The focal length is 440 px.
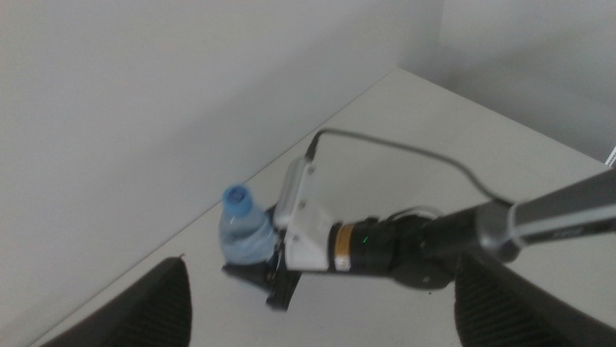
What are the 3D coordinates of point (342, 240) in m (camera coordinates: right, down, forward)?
(0.037, 0.071, 0.465)

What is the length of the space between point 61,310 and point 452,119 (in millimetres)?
698

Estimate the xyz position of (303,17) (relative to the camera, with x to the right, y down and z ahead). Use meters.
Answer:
(-0.006, -0.230, 0.645)

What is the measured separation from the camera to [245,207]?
44.1cm

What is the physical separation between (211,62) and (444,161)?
1.339 ft

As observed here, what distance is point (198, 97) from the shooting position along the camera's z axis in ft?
1.928

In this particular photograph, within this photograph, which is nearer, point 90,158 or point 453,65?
point 90,158

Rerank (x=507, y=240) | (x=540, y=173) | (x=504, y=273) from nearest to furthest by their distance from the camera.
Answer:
(x=504, y=273), (x=507, y=240), (x=540, y=173)

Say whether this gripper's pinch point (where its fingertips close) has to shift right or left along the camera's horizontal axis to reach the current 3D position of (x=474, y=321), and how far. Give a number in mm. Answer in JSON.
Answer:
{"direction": "right", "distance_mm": 37}

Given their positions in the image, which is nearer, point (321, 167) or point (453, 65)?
point (321, 167)

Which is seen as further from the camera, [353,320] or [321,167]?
[321,167]

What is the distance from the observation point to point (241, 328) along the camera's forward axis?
0.603 m

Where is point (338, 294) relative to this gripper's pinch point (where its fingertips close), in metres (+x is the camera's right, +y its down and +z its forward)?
(0.039, 0.138, 0.494)

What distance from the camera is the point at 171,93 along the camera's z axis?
0.551m

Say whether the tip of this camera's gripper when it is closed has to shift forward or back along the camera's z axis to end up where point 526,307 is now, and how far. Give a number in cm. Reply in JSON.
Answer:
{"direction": "back", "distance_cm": 3.3}

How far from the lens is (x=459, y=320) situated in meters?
0.118

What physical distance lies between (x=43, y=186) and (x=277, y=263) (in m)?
0.278

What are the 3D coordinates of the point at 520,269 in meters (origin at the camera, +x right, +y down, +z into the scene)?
(0.291, 0.131, 0.600)

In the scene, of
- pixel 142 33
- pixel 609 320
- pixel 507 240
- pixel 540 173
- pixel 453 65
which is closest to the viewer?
pixel 507 240

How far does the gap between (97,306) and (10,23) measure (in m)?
0.420

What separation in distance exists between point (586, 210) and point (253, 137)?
0.495 m

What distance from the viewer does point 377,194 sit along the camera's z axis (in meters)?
0.711

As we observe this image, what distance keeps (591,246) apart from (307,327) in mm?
411

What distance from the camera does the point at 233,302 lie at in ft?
2.071

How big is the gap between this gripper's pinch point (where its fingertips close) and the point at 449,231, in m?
0.310

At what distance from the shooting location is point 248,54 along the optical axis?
607mm

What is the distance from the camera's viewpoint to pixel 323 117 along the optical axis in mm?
821
